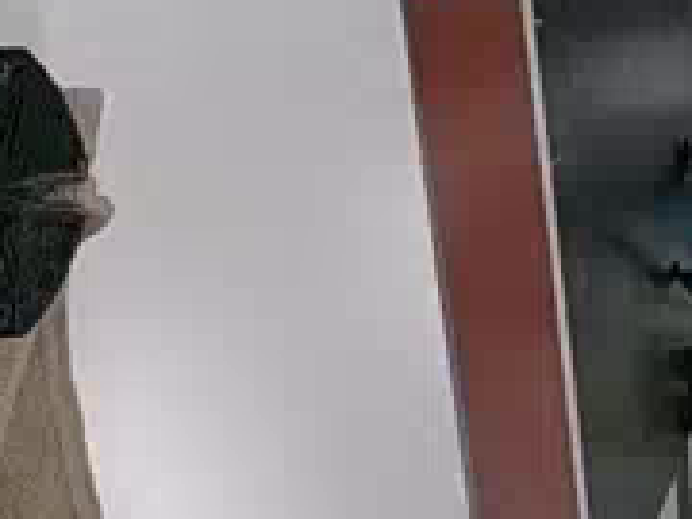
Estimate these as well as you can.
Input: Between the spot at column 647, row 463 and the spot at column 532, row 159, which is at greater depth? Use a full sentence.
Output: Of the two, the spot at column 647, row 463 and the spot at column 532, row 159, the farther is the spot at column 647, row 463.
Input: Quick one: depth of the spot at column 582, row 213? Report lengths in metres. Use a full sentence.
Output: The range from the camera to the spot at column 582, row 213 is 3.48 meters.
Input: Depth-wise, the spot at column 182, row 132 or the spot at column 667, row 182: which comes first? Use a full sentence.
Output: Of the spot at column 182, row 132 and the spot at column 667, row 182, the camera is closer to the spot at column 182, row 132.
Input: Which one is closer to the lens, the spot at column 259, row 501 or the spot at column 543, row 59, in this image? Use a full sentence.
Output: In the comparison between the spot at column 259, row 501 and the spot at column 543, row 59, the closer to the camera is the spot at column 259, row 501.
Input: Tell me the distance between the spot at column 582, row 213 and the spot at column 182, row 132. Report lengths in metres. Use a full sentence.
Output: The Euclidean distance from the spot at column 582, row 213 to the spot at column 182, row 132 measures 3.32 meters.
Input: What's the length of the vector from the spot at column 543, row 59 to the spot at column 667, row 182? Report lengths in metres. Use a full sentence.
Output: The Euclidean distance from the spot at column 543, row 59 to the spot at column 667, row 182 measures 2.05 meters.
